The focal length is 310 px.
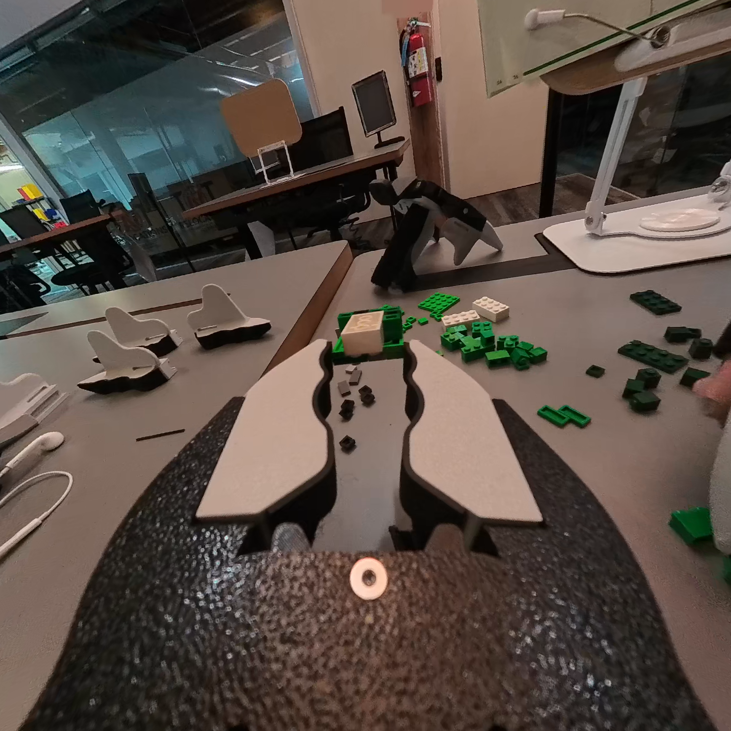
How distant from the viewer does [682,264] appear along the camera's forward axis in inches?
11.15

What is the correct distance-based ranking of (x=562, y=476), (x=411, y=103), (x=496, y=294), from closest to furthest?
(x=562, y=476) → (x=496, y=294) → (x=411, y=103)

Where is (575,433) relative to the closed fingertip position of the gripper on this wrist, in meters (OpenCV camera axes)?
(0.122, 0.048, 0.034)

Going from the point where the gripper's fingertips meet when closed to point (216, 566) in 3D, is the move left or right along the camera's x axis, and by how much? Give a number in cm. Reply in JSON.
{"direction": "left", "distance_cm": 2.7}

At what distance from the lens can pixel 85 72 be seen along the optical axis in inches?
129.58

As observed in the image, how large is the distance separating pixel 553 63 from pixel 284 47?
405.3 cm

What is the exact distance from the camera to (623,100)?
0.918ft

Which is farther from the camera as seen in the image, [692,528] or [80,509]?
[80,509]

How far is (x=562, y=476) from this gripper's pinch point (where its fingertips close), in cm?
9.2

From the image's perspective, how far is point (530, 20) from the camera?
8.97 inches

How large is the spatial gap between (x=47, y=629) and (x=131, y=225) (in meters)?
5.190

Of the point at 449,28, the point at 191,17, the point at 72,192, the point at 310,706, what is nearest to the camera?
the point at 310,706

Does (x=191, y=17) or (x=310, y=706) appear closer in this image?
(x=310, y=706)

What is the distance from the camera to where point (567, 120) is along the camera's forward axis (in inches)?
114.71

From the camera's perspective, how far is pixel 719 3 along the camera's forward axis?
0.699 ft

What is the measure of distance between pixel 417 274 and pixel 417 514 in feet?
1.234

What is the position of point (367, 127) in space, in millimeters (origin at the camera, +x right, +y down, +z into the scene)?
(13, -1810, 2331)

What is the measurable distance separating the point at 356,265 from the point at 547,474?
47.6 centimetres

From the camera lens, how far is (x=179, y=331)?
0.379 meters

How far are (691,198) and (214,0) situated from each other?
4.405 metres

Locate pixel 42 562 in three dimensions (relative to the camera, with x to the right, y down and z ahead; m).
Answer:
(-0.169, 0.103, 0.161)

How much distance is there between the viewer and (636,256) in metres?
0.306

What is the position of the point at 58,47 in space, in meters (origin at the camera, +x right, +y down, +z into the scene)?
(-3.197, -3.308, 3.189)

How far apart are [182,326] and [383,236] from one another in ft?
9.498

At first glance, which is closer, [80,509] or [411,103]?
[80,509]

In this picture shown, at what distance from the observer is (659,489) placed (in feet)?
0.476

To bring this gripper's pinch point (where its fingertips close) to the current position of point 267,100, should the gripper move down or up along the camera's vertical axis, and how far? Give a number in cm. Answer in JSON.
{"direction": "up", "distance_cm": 119.1}
